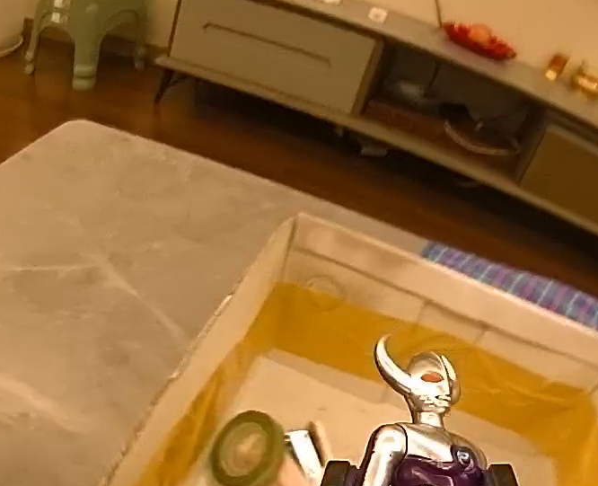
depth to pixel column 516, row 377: 32.1 centimeters
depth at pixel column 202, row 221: 50.3 centimeters
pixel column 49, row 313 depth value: 37.5 centimeters
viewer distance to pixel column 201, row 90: 189.6 centimeters
